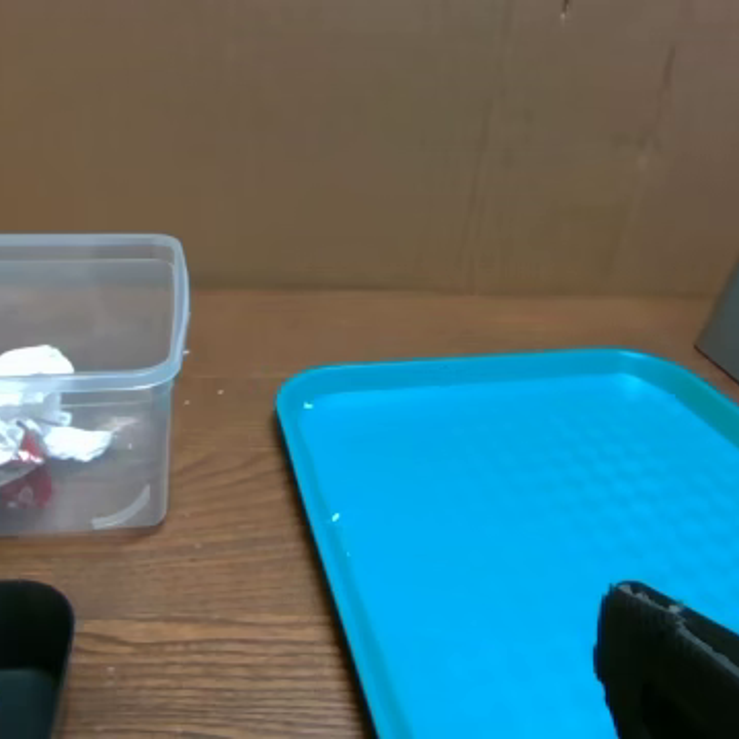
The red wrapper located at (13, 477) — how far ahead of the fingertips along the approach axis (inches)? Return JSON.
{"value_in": 7.2}
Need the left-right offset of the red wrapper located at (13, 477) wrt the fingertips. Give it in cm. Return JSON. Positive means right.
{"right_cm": -12.6}
